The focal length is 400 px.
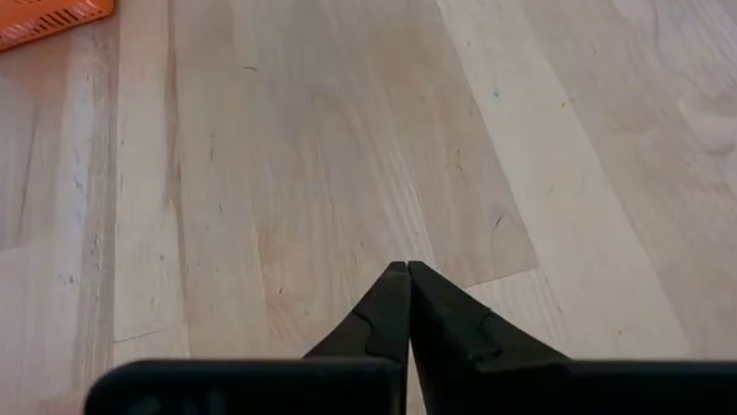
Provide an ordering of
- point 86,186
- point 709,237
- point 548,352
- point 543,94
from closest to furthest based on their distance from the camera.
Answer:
1. point 548,352
2. point 709,237
3. point 543,94
4. point 86,186

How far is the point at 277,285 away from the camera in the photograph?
0.699ft

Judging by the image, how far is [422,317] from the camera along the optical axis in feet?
0.271

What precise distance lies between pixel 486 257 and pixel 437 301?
4.93 inches

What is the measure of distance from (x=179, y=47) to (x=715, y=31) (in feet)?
1.095

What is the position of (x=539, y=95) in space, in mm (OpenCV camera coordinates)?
(94, -62, 219)

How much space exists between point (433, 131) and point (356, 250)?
0.262ft

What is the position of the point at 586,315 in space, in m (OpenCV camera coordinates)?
(0.098, 0.049, 0.178)

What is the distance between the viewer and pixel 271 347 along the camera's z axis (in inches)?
7.97

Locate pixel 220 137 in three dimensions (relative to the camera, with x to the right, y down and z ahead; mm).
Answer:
(-95, -45, 254)

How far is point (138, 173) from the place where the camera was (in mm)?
258

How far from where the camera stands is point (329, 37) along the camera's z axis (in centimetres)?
26.4

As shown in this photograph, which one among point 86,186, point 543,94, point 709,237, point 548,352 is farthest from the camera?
point 86,186

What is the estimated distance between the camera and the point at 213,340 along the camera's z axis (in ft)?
0.688

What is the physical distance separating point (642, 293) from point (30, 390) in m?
0.323

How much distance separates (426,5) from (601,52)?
108mm

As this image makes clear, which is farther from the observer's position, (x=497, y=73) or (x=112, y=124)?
(x=112, y=124)

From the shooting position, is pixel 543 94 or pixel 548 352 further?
pixel 543 94

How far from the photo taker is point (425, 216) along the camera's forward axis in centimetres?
20.9

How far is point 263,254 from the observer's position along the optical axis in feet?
0.724

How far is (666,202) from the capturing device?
0.187 m

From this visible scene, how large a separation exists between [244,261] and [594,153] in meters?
0.194

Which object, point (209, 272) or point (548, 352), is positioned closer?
point (548, 352)
